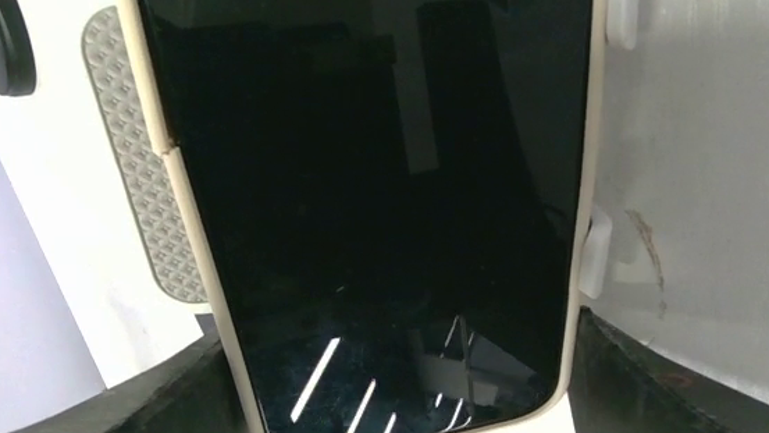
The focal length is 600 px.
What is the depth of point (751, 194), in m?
0.11
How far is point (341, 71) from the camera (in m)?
0.10
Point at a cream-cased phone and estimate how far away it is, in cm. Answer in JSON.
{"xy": [376, 188], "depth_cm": 10.6}
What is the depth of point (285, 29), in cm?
9.1
